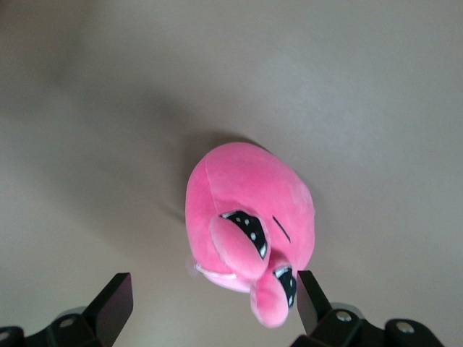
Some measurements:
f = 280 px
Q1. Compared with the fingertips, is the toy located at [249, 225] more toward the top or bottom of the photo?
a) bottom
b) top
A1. b

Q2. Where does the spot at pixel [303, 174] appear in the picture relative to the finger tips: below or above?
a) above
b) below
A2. a

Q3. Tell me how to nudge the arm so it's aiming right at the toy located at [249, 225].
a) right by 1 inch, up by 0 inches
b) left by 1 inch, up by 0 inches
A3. a

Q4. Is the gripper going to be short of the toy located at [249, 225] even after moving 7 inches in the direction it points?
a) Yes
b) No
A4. b

